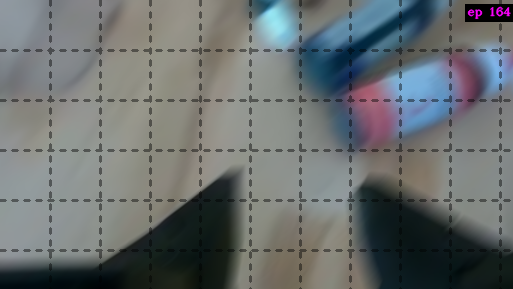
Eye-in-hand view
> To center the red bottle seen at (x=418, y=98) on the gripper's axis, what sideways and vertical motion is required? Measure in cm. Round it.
7 centimetres to the right, 0 centimetres up
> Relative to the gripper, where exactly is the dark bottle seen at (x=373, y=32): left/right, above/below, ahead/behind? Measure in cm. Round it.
5 centimetres to the right, 4 centimetres up, 11 centimetres forward
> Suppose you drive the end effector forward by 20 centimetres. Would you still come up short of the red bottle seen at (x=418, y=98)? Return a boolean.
false
